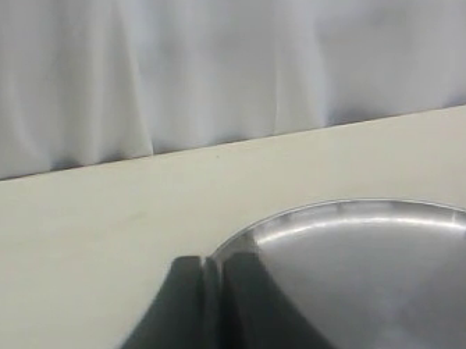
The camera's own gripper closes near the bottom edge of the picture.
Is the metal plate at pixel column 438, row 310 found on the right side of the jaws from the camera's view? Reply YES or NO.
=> YES
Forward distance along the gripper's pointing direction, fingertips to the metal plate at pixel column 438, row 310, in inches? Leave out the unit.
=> 10.4
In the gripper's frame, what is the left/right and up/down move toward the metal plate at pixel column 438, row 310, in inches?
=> 5.4 right, 6.6 down
